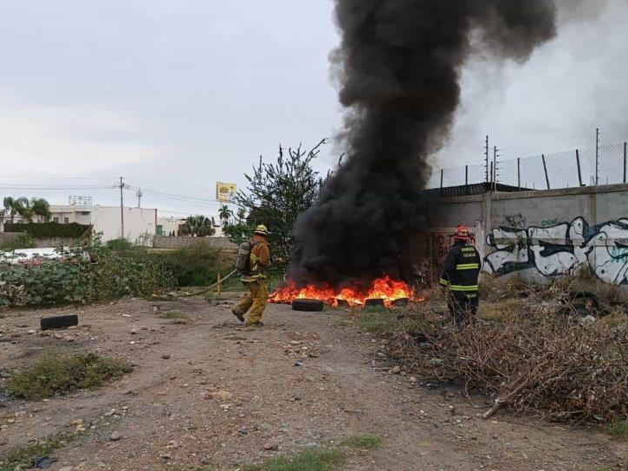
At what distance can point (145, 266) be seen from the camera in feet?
46.3

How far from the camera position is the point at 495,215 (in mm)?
13581

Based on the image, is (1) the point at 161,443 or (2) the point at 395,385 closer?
(1) the point at 161,443

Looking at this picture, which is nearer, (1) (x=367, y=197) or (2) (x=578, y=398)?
(2) (x=578, y=398)

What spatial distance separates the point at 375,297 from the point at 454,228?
318 centimetres

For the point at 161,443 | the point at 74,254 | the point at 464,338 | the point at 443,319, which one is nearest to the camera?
the point at 161,443

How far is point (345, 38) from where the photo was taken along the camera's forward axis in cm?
1492

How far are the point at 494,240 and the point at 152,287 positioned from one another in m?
8.78

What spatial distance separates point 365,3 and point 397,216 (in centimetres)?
579

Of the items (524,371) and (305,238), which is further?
(305,238)

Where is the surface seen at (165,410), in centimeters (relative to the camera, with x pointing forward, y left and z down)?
(497, 139, 163)

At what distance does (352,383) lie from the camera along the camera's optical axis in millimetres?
6056

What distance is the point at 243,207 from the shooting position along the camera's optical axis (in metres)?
16.7

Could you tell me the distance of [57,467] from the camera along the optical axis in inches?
152

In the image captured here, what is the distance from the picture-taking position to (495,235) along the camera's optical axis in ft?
44.6

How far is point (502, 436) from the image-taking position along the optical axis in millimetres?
4611

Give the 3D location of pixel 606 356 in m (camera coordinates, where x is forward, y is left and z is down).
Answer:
(5.34, -2.90, 1.20)

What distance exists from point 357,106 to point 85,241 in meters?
7.96

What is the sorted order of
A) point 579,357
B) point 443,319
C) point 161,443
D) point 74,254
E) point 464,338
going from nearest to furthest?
point 161,443
point 579,357
point 464,338
point 443,319
point 74,254

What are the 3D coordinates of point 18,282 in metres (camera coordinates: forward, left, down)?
(11.76, 6.53, 1.04)

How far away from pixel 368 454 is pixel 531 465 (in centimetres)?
122

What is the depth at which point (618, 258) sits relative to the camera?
11248 mm

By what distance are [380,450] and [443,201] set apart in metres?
11.3
